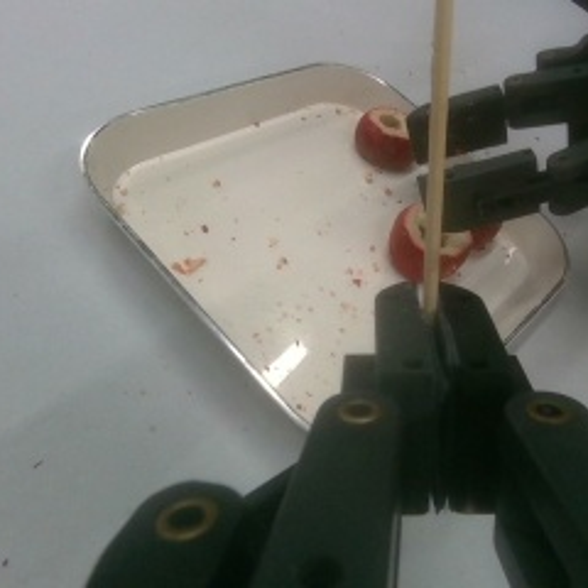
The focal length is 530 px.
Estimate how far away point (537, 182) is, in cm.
17.8
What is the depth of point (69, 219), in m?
0.178
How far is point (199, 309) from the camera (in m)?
0.153
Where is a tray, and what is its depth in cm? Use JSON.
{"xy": [236, 187], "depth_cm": 20.7}
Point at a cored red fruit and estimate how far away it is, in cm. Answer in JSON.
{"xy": [380, 131], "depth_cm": 23.0}
